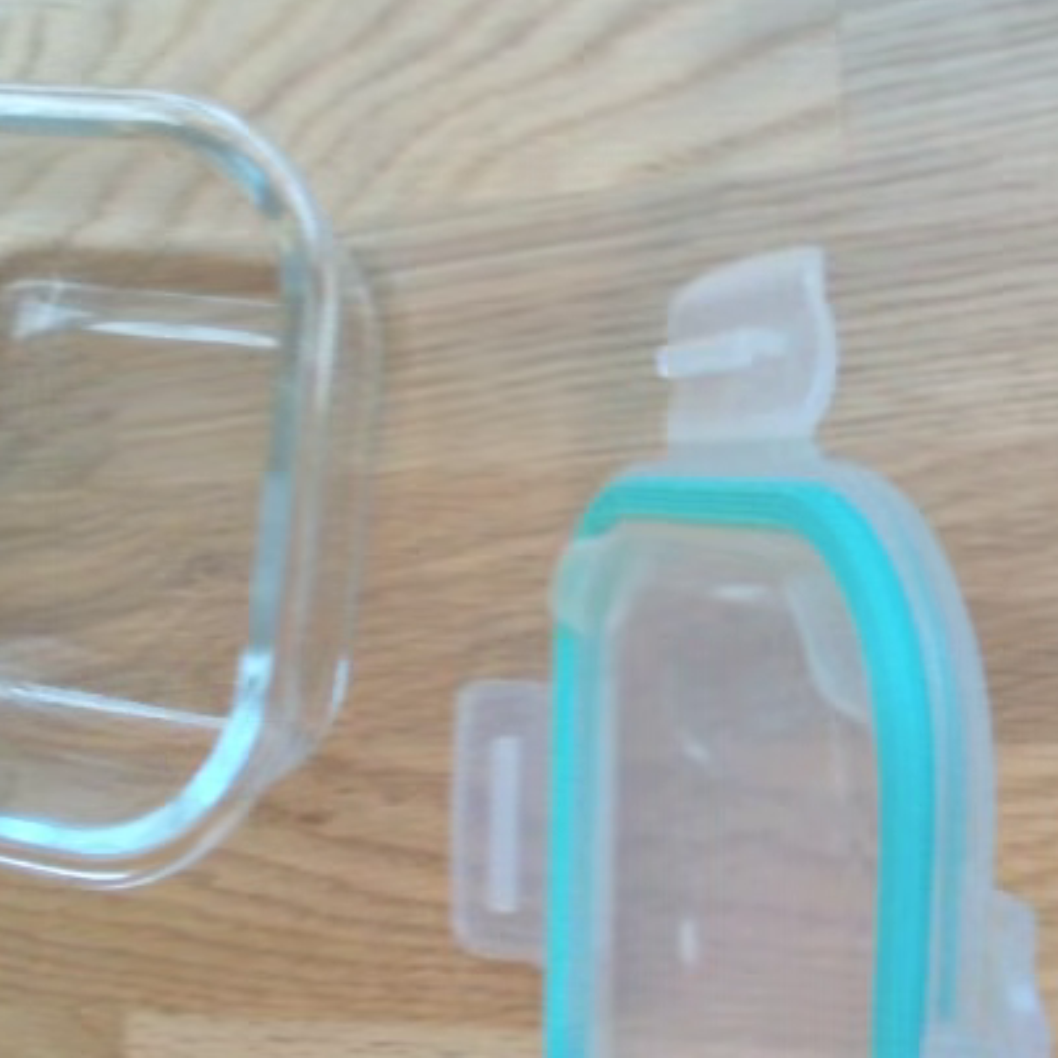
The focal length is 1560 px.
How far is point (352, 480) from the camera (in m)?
0.301
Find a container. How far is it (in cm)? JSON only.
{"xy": [64, 323], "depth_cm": 32.3}
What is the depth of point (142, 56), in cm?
32.4
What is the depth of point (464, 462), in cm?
29.4
